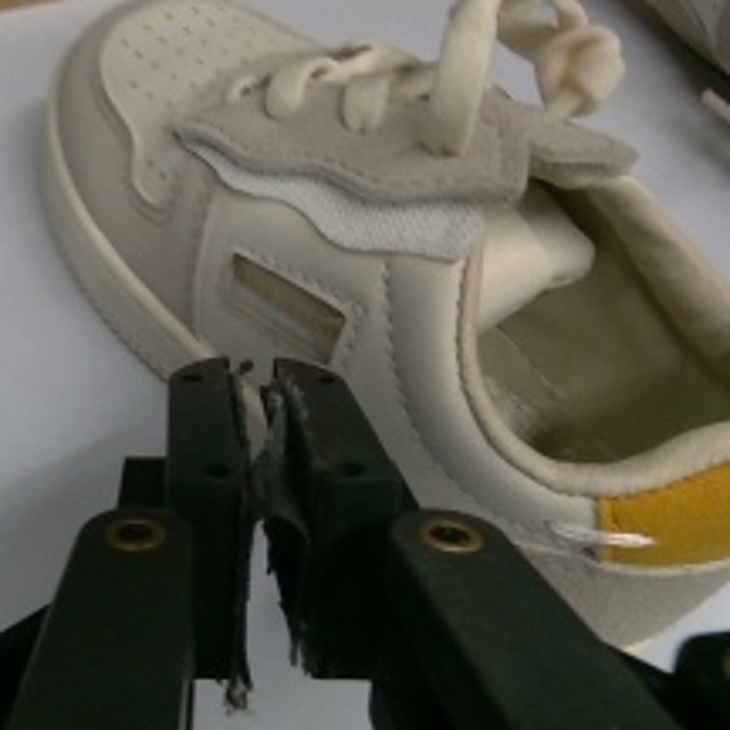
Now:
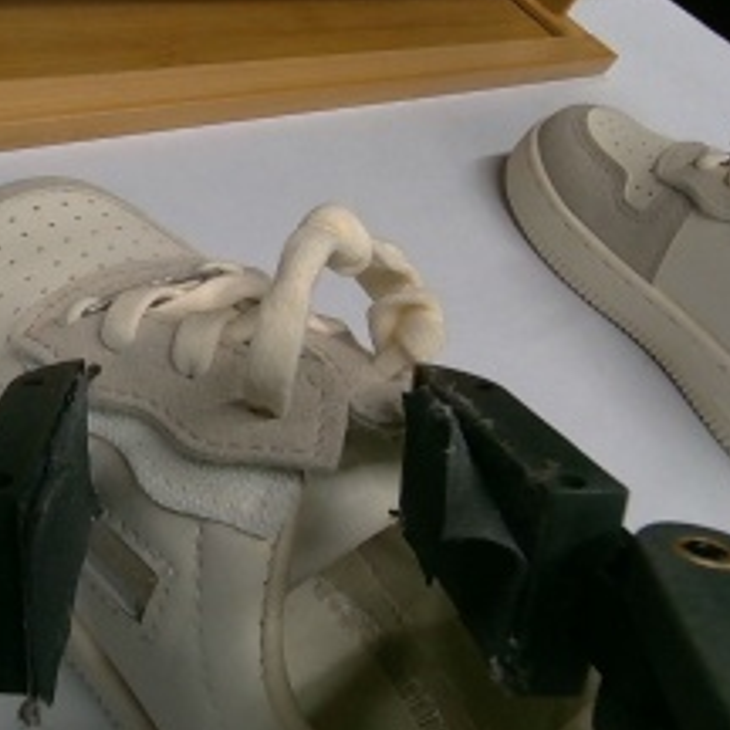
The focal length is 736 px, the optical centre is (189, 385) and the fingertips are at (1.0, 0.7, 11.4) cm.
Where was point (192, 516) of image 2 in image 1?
[379, 253]
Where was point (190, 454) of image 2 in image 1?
[371, 198]
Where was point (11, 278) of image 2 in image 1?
[157, 79]
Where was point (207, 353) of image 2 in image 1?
[378, 107]
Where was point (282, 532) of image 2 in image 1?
[471, 256]
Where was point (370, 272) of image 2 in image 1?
[523, 27]
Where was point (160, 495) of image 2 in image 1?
[344, 239]
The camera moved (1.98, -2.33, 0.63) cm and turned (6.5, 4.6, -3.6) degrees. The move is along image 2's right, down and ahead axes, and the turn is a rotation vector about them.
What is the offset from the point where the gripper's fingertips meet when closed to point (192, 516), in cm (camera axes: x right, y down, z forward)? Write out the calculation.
Match in image 1: (379, 253)
Lens distortion: small
Corrected for the turn = (379, 253) rotated by (-6.5, -4.6, 3.6) degrees = (320, 349)
Parallax in y = 349 - 516 = -167 px
Pixels from centre = 349 - 385 = -36 px
Depth = (focal length · move down - pixels from centre · move ahead) / parallax = (736 · (-2.33) - (-36) · 0.63) / (-167) = (-1714.88 - (-22.68)) / (-167) = -1692.2 / (-167) = 10.1 cm
Right of the camera = (x - centre x) · depth / focal length = (192 - 189) · 10.1 / 736 = 0.0 cm
Down from the camera = (y - centre y) · depth / focal length = (516 - 385) · 10.1 / 736 = 1.8 cm
From the fingertips = (right, down, depth) - fingertips = (0.0, 1.8, 10.1) - (1.0, 0.7, 11.4) = (-1.0, 1.1, -1.3) cm
Between the fingers? yes
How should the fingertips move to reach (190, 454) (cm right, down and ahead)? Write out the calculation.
Match in image 1: (371, 198)
Lens distortion: small
Corrected for the turn = (371, 198) rotated by (-6.5, -4.6, 3.6) degrees = (315, 297)
Parallax in y = 297 - 454 = -157 px
Pixels from centre = 297 - 385 = -88 px
Depth = (focal length · move down - pixels from centre · move ahead) / parallax = (736 · (-2.33) - (-88) · 0.63) / (-157) = (-1714.88 - (-55.44)) / (-157) = -1659.44 / (-157) = 10.6 cm
Right of the camera = (x - centre x) · depth / focal length = (190 - 189) · 10.6 / 736 = 0.0 cm
Down from the camera = (y - centre y) · depth / focal length = (454 - 385) · 10.6 / 736 = 1.0 cm
From the fingertips = (right, down, depth) - fingertips = (0.0, 1.0, 10.6) - (1.0, 0.7, 11.4) = (-1.0, 0.3, -0.8) cm
Between the fingers? yes
